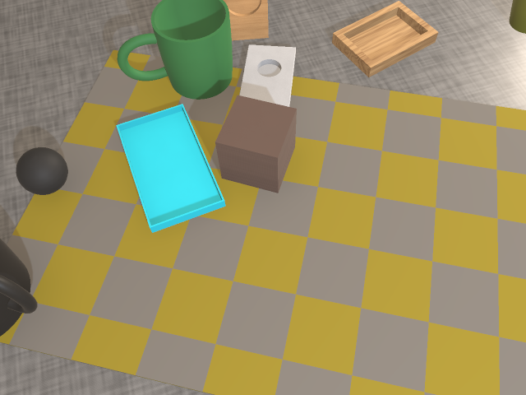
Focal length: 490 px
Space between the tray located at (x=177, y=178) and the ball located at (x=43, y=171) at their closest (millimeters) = 53 millimeters
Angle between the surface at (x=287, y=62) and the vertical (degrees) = 90°
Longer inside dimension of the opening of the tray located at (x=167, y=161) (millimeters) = 120 millimeters
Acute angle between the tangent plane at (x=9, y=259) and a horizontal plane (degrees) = 88°
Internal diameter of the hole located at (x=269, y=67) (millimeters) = 26 millimeters
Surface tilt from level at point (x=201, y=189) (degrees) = 0°
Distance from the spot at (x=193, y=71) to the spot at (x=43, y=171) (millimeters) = 164 millimeters
